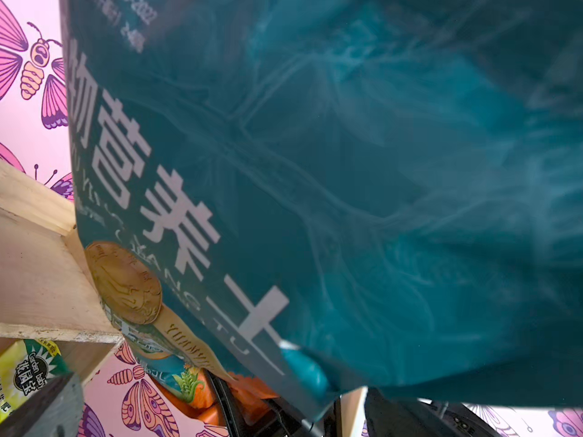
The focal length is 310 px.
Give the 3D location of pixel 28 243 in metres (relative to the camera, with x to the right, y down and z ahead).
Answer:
(-0.327, 0.029, 0.322)

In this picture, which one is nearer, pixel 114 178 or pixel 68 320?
pixel 114 178

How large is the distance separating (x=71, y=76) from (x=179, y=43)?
47mm

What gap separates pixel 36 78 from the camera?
0.40 metres

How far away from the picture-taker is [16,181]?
313 millimetres

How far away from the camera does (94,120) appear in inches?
3.25

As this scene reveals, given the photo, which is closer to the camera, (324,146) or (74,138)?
(324,146)

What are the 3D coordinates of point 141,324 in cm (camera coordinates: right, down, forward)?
(-7.5, 5.0, 14.1)

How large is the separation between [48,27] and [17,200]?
0.25m

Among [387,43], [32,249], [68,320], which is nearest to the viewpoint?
[387,43]

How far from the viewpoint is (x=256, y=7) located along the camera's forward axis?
0.204 ft

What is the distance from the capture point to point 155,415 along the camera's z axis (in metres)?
0.70

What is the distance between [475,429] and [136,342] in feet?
0.75

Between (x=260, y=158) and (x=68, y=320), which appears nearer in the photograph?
(x=260, y=158)

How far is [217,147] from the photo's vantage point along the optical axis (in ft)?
0.23

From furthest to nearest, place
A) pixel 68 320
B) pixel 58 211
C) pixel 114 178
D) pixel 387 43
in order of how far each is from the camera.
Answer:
1. pixel 58 211
2. pixel 68 320
3. pixel 114 178
4. pixel 387 43

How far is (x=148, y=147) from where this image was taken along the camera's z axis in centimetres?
7.6

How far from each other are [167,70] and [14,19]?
19.50 inches

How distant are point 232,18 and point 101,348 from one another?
42.8 cm

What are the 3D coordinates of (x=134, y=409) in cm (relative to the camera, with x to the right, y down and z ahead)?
(-39.2, 45.1, 69.8)

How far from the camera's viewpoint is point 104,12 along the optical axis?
0.236ft

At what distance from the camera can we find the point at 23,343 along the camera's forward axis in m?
0.34

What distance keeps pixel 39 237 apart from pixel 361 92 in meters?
0.46
